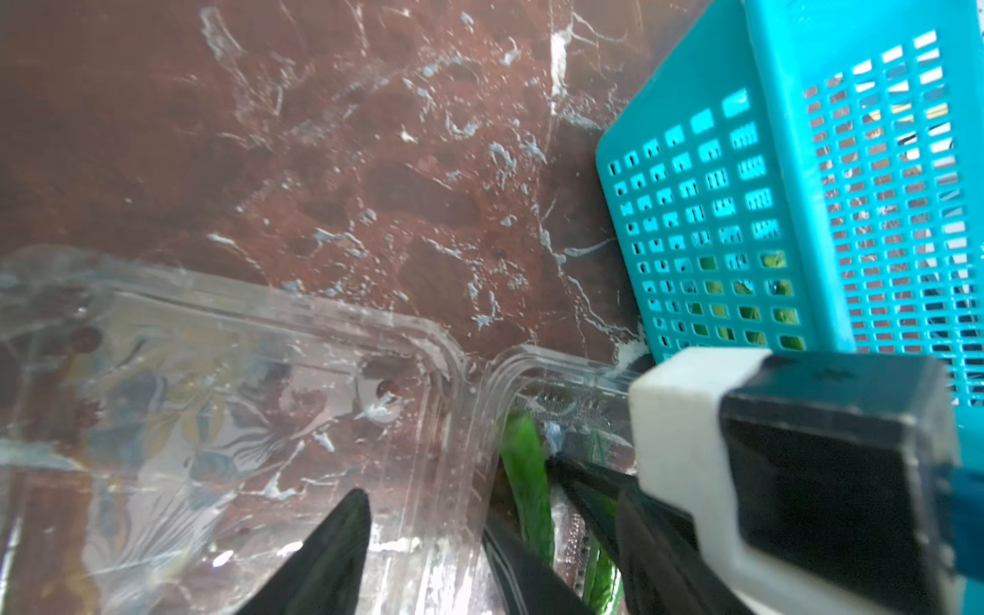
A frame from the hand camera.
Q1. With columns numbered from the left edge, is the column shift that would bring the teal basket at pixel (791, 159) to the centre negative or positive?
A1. negative

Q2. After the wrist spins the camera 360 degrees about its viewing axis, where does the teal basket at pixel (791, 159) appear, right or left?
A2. right

